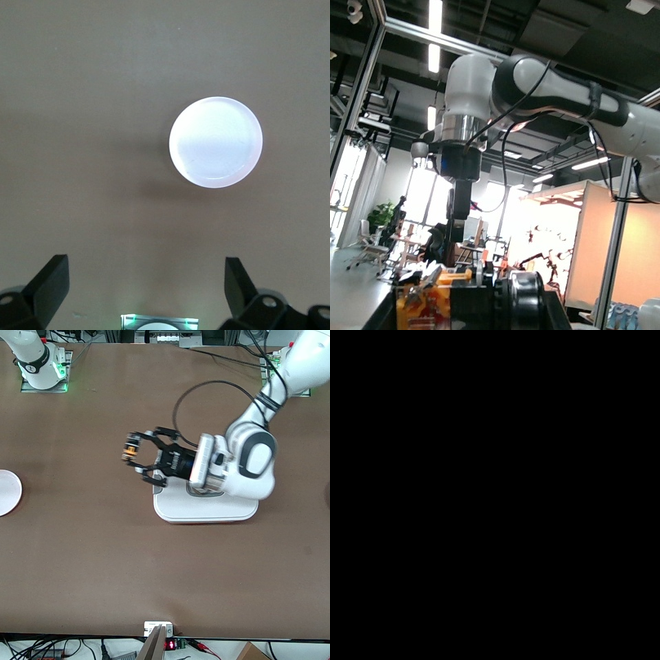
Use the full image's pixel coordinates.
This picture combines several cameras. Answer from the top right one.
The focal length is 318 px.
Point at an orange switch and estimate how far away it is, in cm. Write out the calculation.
Pixel: (425, 310)
Edge pixels: (397, 298), (449, 314)
Span in the image = sqrt((449 - 397)^2 + (314 - 298)^2) = 54 px
True span: about 2.4 cm
Distance from the camera = focal length * true span / span in the image = 318 * 2.4 / 54 = 14.1 cm
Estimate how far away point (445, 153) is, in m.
0.60
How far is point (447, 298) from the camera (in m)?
0.14
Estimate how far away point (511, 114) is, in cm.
56.1
